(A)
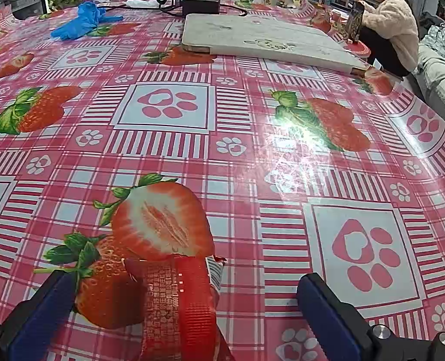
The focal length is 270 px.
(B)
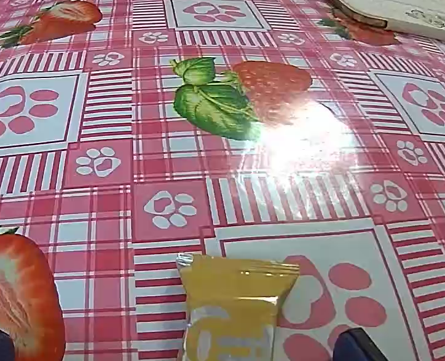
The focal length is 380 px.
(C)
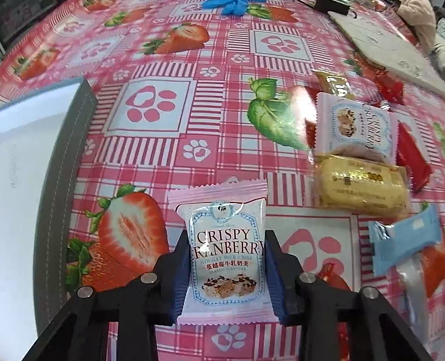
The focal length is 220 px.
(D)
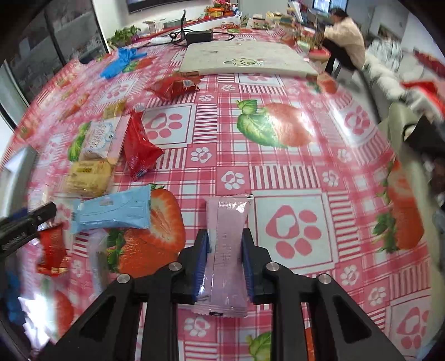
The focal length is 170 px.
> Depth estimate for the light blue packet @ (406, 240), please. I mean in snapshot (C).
roughly 10.9 centimeters
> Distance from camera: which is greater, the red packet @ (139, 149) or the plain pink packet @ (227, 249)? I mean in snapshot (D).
the red packet
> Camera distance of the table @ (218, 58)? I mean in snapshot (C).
roughly 20.6 centimeters
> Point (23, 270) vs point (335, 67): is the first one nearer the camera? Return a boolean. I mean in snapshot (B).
true
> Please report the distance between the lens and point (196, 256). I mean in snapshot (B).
roughly 12.2 centimeters
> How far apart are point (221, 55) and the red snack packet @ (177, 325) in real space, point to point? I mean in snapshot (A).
roughly 28.9 centimeters
